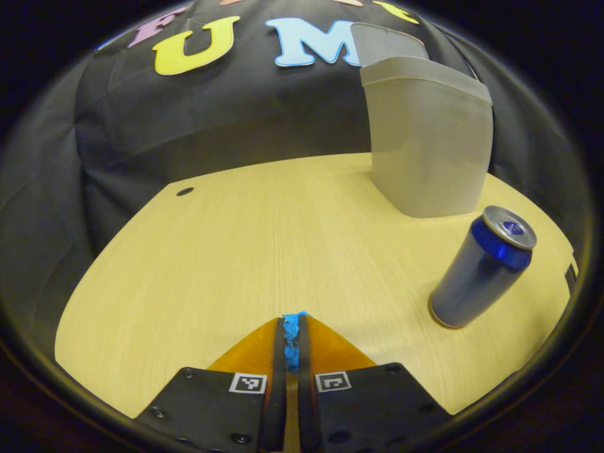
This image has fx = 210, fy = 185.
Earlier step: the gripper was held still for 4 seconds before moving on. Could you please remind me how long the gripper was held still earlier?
4 seconds
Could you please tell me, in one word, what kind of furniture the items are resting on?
Table
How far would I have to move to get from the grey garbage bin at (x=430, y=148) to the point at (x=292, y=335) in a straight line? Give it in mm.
Roughly 312 millimetres.
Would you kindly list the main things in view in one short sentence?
There is a blue drink can, a grey plastic container, some colourful letters on a dark cloth, and a gripper.
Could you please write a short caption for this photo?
A robotic gripper faces a can and a plastic bin, with bright letters on the dark backdrop behind.
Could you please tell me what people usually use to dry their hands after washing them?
A towel
